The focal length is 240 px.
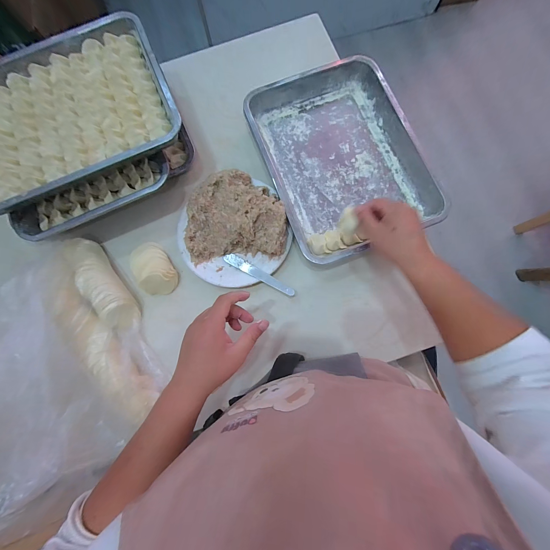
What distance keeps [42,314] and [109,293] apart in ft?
0.300

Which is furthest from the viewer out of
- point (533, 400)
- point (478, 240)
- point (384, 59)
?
point (384, 59)

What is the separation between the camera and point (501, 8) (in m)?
1.518

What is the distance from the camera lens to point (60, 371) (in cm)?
36.6

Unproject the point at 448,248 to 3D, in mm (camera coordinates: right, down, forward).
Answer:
(939, -142, 1289)

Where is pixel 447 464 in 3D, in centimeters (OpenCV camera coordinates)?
(10.4, 11.5, 14.4)

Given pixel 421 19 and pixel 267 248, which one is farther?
pixel 421 19

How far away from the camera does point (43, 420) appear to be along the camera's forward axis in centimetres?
33.2

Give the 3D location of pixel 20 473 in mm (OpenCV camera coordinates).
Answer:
(-320, 249, 300)

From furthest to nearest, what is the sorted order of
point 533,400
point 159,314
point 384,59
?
point 384,59 → point 159,314 → point 533,400

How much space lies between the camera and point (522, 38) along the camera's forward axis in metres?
1.499

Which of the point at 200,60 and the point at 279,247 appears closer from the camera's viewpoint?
the point at 279,247

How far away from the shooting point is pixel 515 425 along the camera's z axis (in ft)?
0.635

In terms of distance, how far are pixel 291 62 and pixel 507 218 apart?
1.368 m

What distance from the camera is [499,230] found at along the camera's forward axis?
1240 millimetres

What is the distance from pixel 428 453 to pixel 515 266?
5.115 ft

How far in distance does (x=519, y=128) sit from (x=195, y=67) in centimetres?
185.0

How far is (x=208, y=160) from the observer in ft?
1.759

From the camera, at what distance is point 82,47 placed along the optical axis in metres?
0.450

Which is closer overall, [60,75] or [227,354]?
[227,354]

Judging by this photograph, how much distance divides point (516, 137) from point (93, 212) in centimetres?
207.5

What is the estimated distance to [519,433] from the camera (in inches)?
7.24

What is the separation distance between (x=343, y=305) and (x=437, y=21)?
7.330 ft
